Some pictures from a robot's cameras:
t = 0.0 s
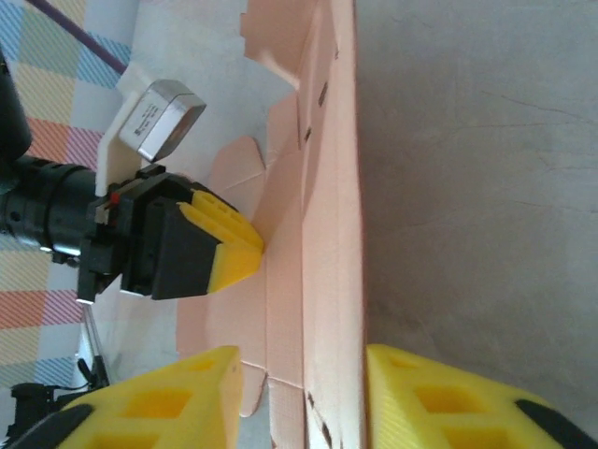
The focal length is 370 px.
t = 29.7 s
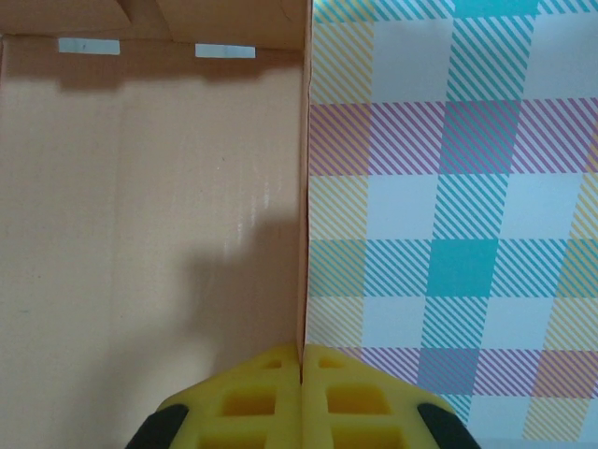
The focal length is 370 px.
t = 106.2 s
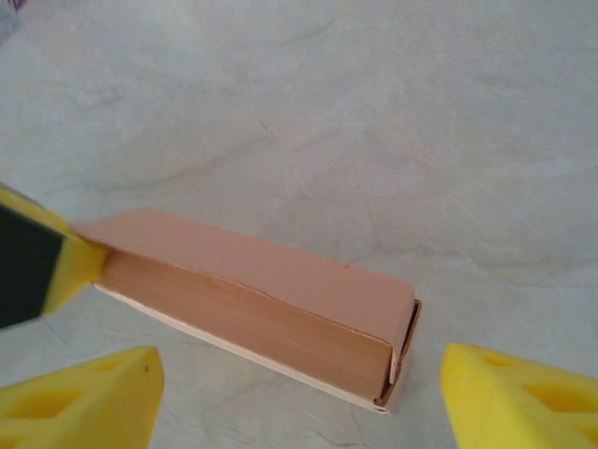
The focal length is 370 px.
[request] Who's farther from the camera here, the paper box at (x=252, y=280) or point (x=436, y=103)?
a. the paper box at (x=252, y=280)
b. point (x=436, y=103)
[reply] b
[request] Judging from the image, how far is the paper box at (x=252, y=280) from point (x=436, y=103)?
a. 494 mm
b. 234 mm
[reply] b
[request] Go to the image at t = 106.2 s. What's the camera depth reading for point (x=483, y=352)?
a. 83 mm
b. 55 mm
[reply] a
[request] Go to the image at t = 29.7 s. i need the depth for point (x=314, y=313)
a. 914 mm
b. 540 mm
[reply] b
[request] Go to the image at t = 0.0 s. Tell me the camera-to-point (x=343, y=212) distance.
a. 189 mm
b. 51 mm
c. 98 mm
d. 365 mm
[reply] c
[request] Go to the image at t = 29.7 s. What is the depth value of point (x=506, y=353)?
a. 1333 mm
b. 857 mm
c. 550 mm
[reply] c
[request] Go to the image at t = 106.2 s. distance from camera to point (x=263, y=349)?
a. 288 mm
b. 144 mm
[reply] b
